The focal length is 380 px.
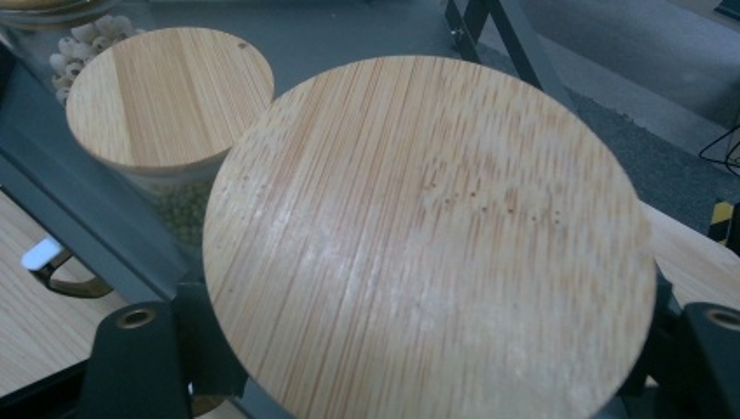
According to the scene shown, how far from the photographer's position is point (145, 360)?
6.4 cm

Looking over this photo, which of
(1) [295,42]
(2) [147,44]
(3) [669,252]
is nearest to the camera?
(2) [147,44]

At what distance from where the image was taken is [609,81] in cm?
140.0

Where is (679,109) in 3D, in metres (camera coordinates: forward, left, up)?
(1.358, -1.121, 0.362)

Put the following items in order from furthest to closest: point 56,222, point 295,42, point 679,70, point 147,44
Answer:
point 679,70 > point 295,42 > point 56,222 > point 147,44

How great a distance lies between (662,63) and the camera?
1.48m

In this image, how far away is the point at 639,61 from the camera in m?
1.47

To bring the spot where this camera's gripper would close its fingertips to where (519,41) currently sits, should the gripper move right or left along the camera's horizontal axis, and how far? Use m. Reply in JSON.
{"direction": "right", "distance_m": 0.070}

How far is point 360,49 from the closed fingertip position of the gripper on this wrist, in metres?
0.19

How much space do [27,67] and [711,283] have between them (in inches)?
19.92

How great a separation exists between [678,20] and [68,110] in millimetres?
2246

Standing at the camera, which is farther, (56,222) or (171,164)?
(56,222)

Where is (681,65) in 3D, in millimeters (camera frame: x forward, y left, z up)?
(1488, -1234, 569)

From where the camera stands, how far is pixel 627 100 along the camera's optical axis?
1355mm

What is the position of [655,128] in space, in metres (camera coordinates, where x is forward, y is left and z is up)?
(1.299, -0.988, 0.280)

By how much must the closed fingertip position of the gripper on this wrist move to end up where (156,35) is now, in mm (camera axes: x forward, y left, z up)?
(26, 87, 70)

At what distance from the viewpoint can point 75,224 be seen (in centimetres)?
16.7

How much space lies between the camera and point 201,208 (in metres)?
0.14

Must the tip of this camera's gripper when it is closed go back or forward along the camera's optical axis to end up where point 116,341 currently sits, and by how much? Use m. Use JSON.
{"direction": "back", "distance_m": 0.044}

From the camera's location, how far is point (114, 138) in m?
0.12

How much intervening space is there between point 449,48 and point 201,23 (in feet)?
0.57

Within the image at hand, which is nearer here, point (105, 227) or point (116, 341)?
point (116, 341)

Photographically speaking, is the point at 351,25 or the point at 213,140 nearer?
the point at 213,140

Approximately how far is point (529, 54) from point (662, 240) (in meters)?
0.27

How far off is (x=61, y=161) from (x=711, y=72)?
80.38 inches

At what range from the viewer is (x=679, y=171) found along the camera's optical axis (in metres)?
1.22

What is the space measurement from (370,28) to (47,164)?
215mm
